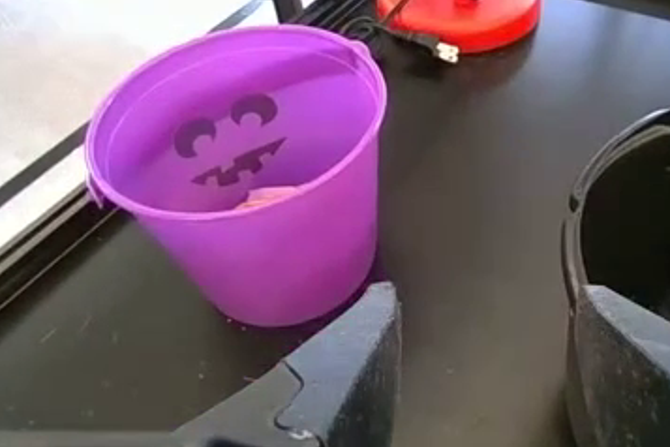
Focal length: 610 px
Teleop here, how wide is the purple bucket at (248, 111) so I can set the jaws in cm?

13.5

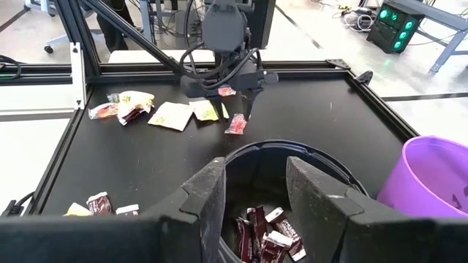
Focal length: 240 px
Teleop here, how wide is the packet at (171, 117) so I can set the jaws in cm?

7.7

